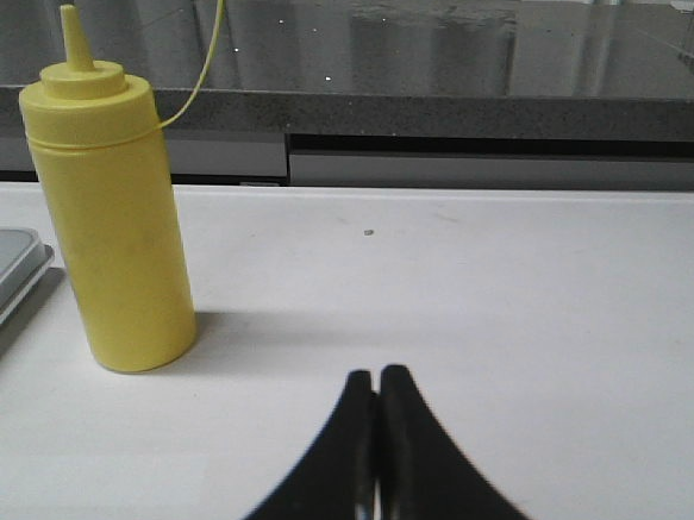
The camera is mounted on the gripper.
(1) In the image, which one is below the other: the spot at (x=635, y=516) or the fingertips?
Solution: the spot at (x=635, y=516)
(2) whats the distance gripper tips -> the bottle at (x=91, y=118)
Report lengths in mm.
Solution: 225
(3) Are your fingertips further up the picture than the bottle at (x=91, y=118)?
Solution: no
